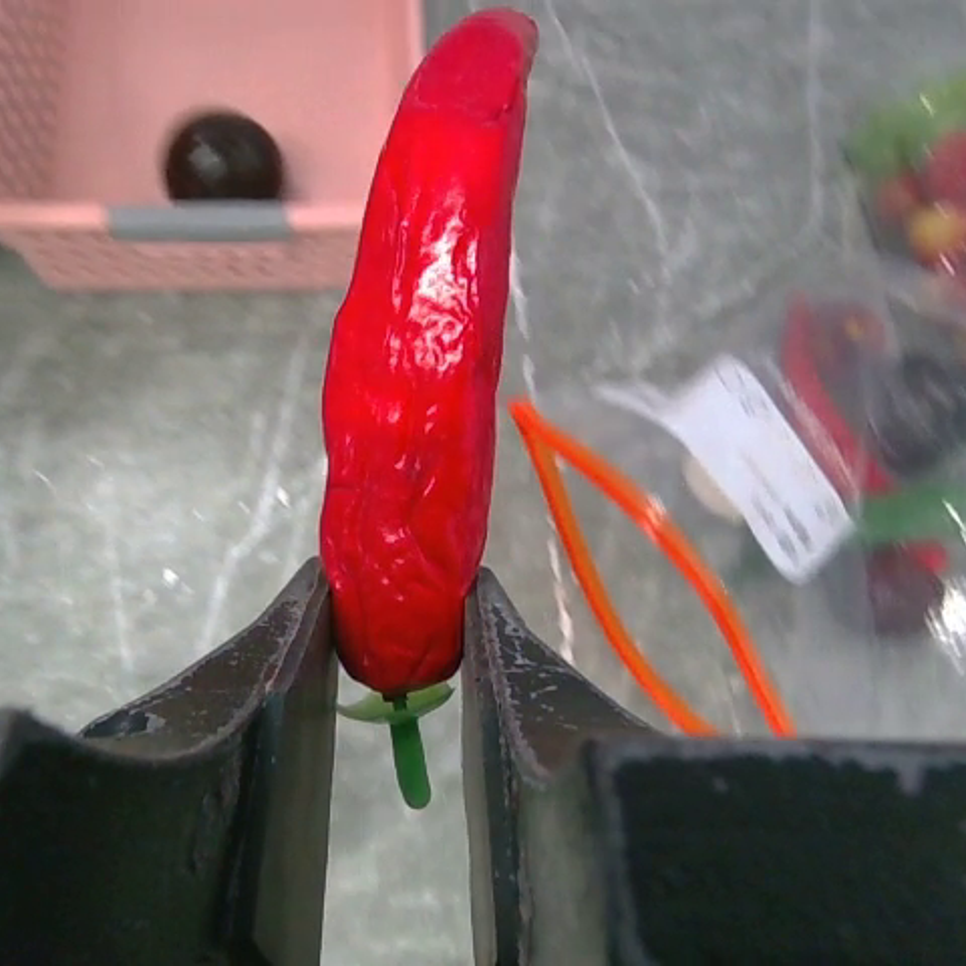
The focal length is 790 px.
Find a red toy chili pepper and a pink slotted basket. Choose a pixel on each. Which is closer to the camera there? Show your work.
Red toy chili pepper: at (413, 403), depth ~ 12.8 cm
Pink slotted basket: at (41, 121), depth ~ 41.9 cm
Depths: 12.8 < 41.9
Closer: red toy chili pepper
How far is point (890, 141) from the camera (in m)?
0.458
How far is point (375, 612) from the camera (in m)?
0.130
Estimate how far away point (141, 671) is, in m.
0.370
